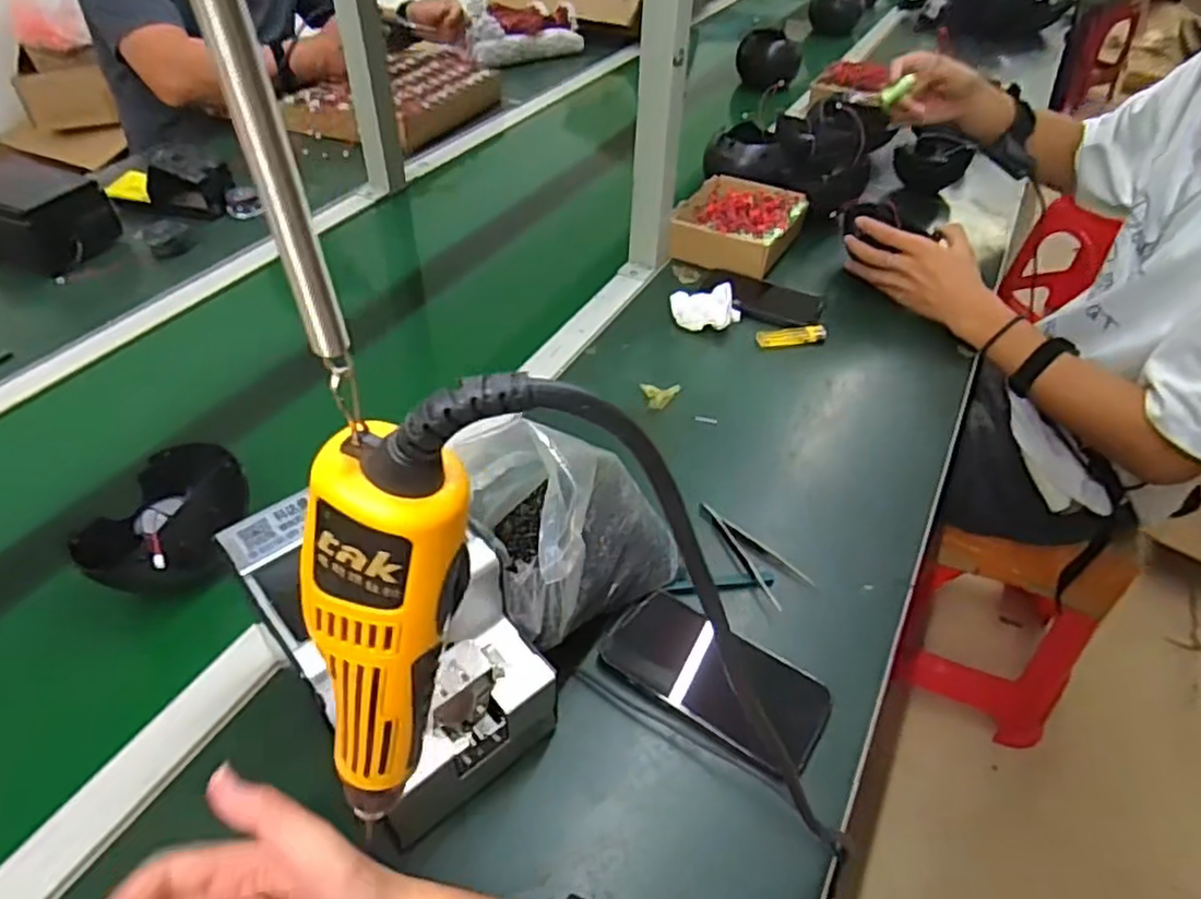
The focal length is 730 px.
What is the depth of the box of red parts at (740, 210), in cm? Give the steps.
Opposite edges: (672, 213), (794, 240)
Physical span ~ 16.6 cm
Apparent span = sqrt((794 - 672)**2 + (240 - 213)**2) = 125 px
Distance from the camera = focal length * physical span / apparent span = 730 * 16.6 / 125 = 96.9 cm
